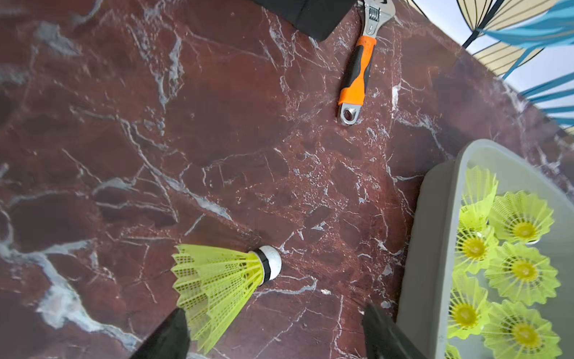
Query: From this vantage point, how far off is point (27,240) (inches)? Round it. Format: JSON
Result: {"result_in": 6}
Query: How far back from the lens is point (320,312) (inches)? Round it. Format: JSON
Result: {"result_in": 9}
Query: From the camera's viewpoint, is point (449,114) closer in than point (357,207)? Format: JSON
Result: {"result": false}
